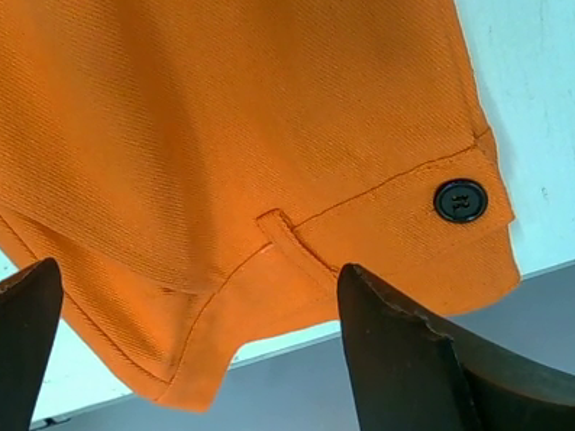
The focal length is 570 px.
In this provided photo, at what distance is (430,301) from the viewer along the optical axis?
282 millimetres

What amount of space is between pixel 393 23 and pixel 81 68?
0.112 m

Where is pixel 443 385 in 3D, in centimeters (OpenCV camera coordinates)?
(2.2, 2.4, 8.2)

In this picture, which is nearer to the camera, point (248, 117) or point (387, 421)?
point (387, 421)

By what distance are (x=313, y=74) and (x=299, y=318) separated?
127 mm

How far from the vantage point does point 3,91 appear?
0.628ft

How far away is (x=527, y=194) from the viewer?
0.892ft

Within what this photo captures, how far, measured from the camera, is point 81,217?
0.699 ft

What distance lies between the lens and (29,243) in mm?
228

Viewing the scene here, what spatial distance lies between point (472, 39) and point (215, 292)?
155 millimetres

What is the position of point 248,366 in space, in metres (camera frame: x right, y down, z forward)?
(-0.026, 0.097, 0.363)

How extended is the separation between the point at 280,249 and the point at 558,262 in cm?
14.5

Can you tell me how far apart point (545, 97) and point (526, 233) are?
7.3 cm

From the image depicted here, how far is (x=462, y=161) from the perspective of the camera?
0.773ft

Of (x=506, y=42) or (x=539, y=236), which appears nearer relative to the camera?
(x=506, y=42)

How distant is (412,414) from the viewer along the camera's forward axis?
0.312 feet

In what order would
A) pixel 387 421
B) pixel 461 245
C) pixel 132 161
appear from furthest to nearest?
pixel 461 245 → pixel 132 161 → pixel 387 421

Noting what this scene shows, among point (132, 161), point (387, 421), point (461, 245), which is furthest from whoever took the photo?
point (461, 245)

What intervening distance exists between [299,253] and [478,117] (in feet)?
0.308

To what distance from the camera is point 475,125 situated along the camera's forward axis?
0.233 m

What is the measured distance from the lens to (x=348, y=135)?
0.757 feet

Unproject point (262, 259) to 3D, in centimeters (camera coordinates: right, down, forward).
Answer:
(-1.2, 2.0, 26.4)
